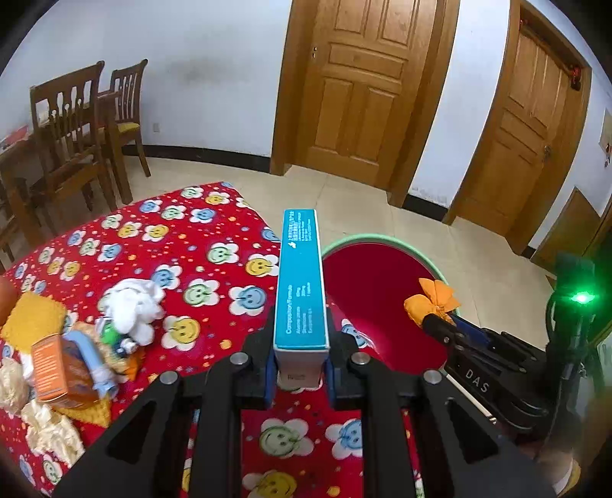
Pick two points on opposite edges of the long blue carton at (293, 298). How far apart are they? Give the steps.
Real size: about 1.8 cm
Edge pixels: (276, 300), (324, 296)
Size in the image = sqrt((324 - 276)^2 + (300 - 296)^2) = 48 px
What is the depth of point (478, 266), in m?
1.236
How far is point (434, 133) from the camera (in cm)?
116.8
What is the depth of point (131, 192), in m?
1.308
